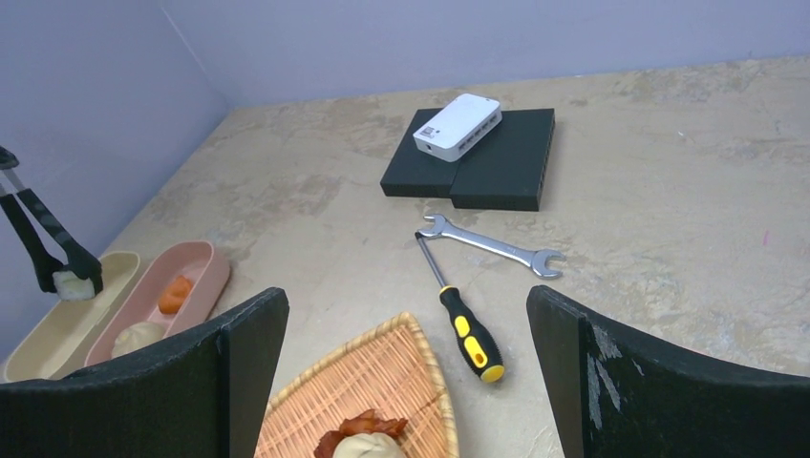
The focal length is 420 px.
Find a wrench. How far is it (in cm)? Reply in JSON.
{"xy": [532, 260], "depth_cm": 41.5}
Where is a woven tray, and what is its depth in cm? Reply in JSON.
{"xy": [378, 374], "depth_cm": 37.1}
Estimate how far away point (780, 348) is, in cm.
30.7
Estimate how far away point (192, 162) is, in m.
0.783
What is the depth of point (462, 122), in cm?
52.8
